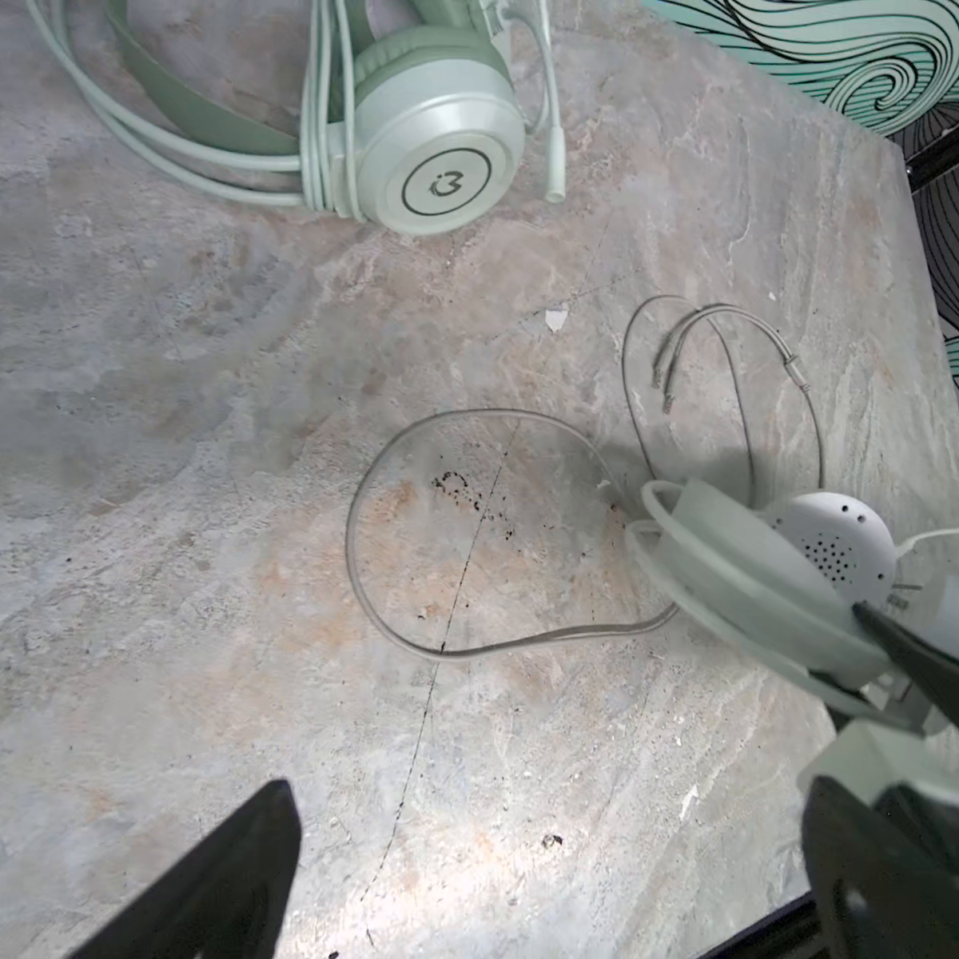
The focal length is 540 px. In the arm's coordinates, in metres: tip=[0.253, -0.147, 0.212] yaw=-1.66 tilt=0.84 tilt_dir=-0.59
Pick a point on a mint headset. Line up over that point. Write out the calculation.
Mint headset: pixel (403, 154)
Going straight down, the gripper lands at: (348, 695)
Gap right in the image ≈ -0.006 m (measured in the arm's xy plane; from this camera angle, the point appears right of the landing spot)
Gap up in the image ≈ 0.237 m
Image right, in the arm's axes = (cos(yaw), sin(yaw)) = (cos(-1.66), sin(-1.66)) = (-0.089, -0.996)
Image up, in the arm's axes = (-sin(yaw), cos(yaw)) = (0.996, -0.089)
Move = gap right × image right + gap up × image up = -0.006 × (-0.089, -0.996) + 0.237 × (0.996, -0.089) = (0.237, -0.015) m
Target = tip + move = (0.253, -0.147) + (0.237, -0.015) = (0.490, -0.162) m
Length of the move = √(0.237² + (-0.015)²) = 0.237 m
Lined up before moving (within 0.02 m)? 0.237 ≥ 0.02, so no
